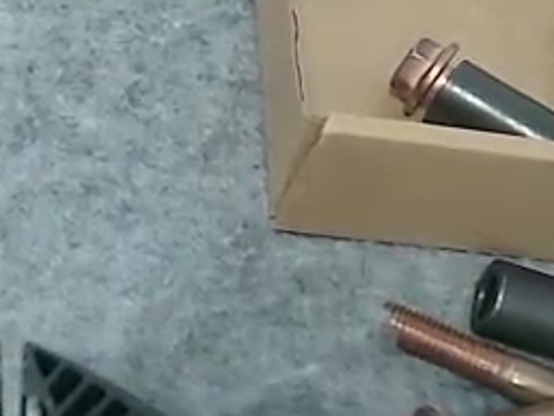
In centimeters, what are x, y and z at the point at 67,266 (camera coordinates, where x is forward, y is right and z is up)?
(20.8, -4.5, -1.3)

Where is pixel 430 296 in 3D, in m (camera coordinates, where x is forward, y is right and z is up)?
(0.225, 0.033, -0.020)

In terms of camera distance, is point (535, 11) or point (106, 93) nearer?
point (106, 93)

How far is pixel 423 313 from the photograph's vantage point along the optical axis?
0.729 ft

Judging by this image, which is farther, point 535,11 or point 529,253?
point 535,11

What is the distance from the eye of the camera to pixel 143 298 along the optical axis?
20.9cm

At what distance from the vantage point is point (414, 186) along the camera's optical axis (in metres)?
0.216

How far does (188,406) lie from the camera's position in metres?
0.198

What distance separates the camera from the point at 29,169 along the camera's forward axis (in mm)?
219

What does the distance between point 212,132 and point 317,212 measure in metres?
0.035

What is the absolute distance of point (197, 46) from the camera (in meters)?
0.252

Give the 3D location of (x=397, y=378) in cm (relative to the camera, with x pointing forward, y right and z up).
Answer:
(21.3, 2.5, -3.6)

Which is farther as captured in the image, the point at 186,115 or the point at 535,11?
the point at 535,11

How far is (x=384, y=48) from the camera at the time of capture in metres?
0.284

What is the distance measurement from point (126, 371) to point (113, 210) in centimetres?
4.0

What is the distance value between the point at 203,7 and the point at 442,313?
0.101m

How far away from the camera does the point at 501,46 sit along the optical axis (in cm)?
29.5

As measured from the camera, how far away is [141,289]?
21.0cm

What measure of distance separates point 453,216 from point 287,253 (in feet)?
0.121

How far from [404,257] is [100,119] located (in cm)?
7.8
